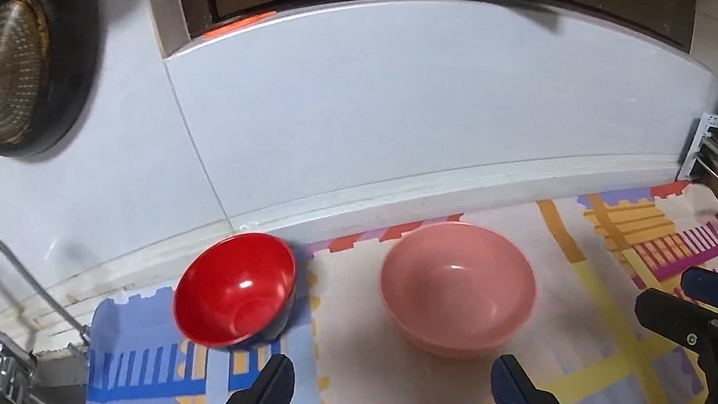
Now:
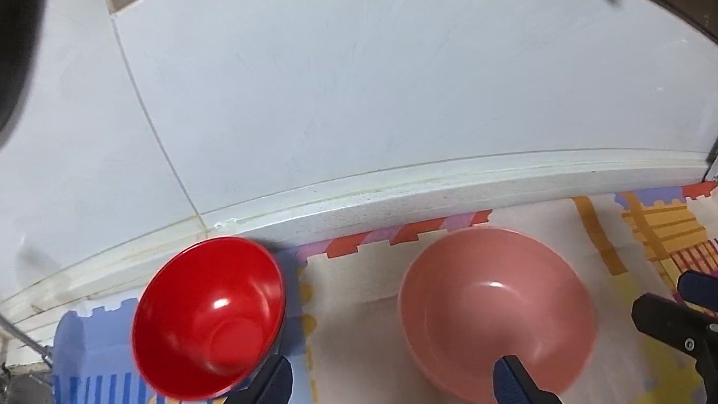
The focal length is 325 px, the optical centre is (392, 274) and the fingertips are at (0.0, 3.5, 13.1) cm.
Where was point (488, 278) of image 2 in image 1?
[453, 263]
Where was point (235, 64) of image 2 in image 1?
[258, 100]
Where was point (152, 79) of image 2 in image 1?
[195, 109]
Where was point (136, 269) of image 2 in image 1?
[169, 263]
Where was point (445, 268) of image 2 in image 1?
[417, 256]
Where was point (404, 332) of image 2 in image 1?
[387, 306]
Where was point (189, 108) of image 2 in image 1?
[223, 133]
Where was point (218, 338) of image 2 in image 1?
[241, 312]
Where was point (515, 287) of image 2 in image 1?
[476, 269]
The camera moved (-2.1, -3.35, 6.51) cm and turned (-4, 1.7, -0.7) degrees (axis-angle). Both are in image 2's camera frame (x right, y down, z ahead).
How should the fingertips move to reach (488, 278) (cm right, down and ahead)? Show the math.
In image 1: (453, 263)
Lens distortion: small
With the camera's turn undone = (453, 263) rotated by (4, -1.7, 0.7) degrees = (444, 241)
Parallax in x = 444 - 488 = -44 px
Pixels from centre = 444 - 392 = 52 px
Depth = (focal length × move right - pixels from centre × move ahead) / parallax = (325 × (-2.1) - 52 × 6.51) / (-44) = (-682.5 - 338.52) / (-44) = -1021.02 / (-44) = 23.2 cm
Right of the camera ≈ 7.1 cm
Down from the camera ≈ 0.3 cm
Offset = (right, down, depth) - fingertips = (7.1, 0.3, 23.2) - (0.0, 3.5, 13.1) = (7.1, -3.2, 10.1) cm
Would the fingertips close on that exact spot? no
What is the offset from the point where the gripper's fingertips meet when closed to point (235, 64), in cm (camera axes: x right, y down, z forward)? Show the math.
In image 1: (258, 100)
Lens distortion: too large to triangulate
Depth by eye ≈ 15.2 cm
Right of the camera ≈ -9.7 cm
Down from the camera ≈ -12.9 cm
Offset = (right, down, depth) - fingertips = (-9.7, -12.9, 15.2) - (0.0, 3.5, 13.1) = (-9.7, -16.4, 2.1) cm
Would the fingertips close on that exact spot? no
